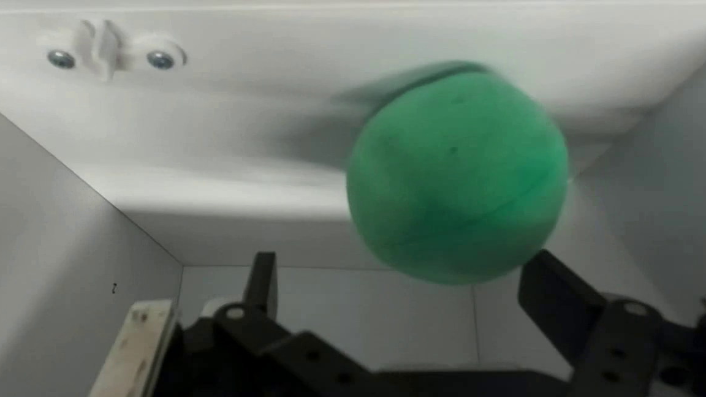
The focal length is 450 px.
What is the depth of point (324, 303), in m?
0.350
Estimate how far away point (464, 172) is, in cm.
12.9
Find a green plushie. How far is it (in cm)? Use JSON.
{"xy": [458, 178], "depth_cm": 13.0}
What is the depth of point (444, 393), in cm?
8.9
